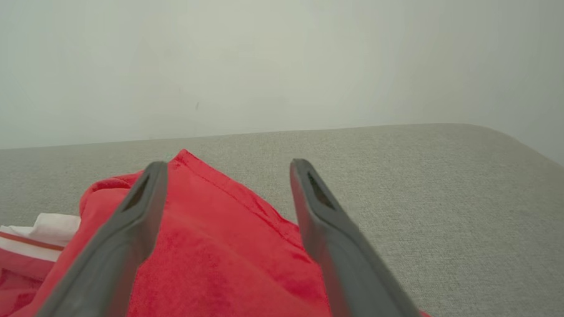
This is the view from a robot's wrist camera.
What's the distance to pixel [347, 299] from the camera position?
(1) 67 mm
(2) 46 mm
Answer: (1) 67 mm
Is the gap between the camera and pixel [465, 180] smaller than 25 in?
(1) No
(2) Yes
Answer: (2) Yes
